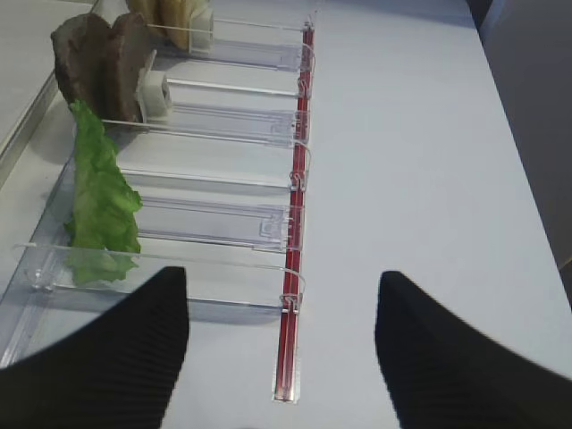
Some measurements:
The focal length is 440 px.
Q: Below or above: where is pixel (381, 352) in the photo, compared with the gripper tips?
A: below
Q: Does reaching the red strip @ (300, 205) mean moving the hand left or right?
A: right
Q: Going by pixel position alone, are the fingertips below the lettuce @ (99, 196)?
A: yes
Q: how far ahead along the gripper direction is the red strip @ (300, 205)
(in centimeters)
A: approx. 21.9 centimeters
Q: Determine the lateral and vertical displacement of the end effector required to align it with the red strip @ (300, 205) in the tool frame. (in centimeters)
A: right: 1.2 centimeters, down: 6.4 centimeters
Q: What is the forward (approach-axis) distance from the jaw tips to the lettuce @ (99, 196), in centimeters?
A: approx. 13.7 centimeters
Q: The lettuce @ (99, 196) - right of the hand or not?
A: no
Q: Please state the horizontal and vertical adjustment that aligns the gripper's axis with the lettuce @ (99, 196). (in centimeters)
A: left: 11.0 centimeters, down: 2.4 centimeters
